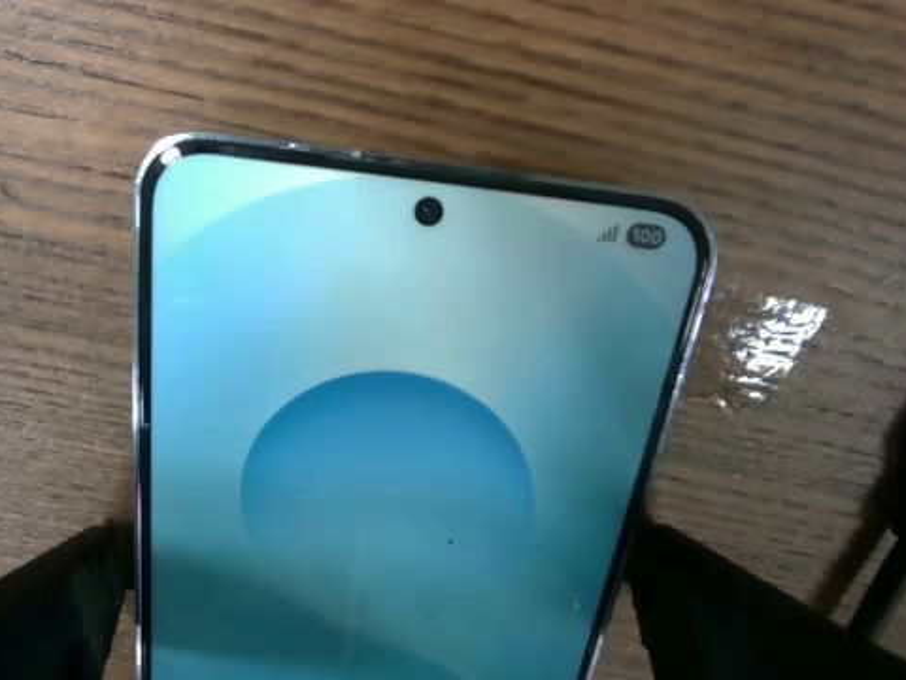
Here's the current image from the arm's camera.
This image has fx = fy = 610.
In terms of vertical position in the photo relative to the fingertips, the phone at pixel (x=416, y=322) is further up.
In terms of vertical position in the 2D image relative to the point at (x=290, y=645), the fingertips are further up.
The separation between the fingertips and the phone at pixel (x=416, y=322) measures 4.1 cm.
